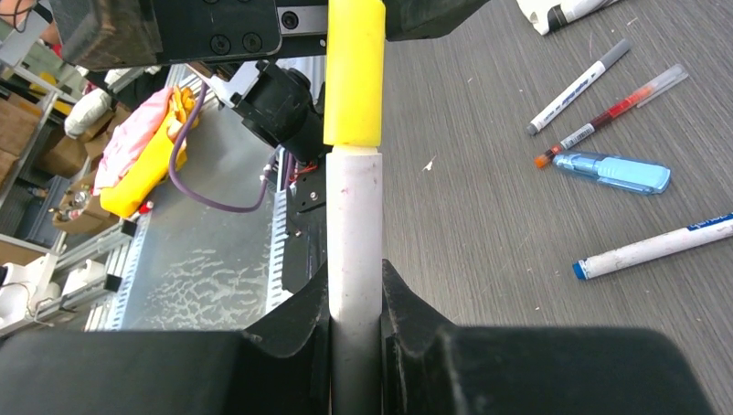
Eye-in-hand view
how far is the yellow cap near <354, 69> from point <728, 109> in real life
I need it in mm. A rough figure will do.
378
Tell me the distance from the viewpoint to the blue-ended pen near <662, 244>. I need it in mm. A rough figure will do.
288
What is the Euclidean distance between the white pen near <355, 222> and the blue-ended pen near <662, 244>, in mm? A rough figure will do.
301
